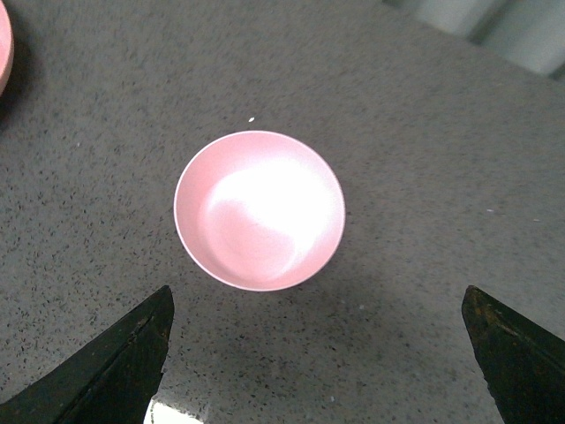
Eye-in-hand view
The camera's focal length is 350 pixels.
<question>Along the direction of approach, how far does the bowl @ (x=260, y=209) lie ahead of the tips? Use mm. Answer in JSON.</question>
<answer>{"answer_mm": 180}</answer>
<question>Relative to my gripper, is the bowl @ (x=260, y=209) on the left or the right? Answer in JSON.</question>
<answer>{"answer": "left"}</answer>
